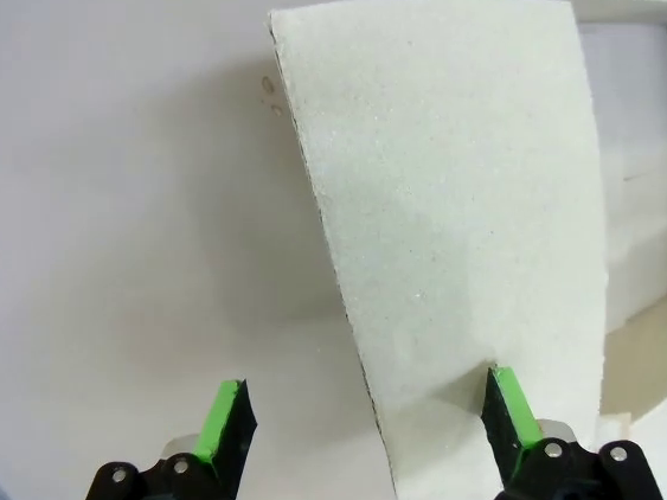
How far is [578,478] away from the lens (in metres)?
0.081

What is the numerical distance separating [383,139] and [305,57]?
3.2 centimetres

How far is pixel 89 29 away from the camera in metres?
0.191

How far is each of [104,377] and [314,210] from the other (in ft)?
0.569

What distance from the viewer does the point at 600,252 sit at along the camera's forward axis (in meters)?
0.144

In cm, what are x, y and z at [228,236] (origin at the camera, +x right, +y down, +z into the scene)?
(-5.9, -0.8, 23.7)

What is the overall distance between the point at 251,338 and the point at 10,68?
22.5 centimetres

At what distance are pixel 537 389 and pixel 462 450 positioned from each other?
0.038m

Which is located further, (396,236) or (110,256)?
(110,256)

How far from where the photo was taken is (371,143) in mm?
118

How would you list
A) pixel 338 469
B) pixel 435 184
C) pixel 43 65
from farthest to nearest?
1. pixel 338 469
2. pixel 43 65
3. pixel 435 184

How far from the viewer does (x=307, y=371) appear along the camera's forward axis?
267 millimetres

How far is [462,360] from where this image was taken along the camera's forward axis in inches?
5.48

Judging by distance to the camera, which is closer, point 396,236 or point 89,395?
point 396,236

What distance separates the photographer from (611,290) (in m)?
0.295

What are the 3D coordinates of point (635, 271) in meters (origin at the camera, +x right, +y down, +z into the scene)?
(0.254, 0.017, 0.299)

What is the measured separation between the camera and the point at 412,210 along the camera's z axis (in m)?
0.124

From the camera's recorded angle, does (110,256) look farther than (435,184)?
Yes

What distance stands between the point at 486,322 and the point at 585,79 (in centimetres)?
9.5

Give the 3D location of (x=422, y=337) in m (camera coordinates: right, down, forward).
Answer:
(0.029, 0.028, 0.134)

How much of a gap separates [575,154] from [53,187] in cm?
25.8

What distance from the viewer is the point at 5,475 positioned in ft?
0.815

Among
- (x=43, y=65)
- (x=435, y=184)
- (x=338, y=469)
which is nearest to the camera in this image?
(x=435, y=184)
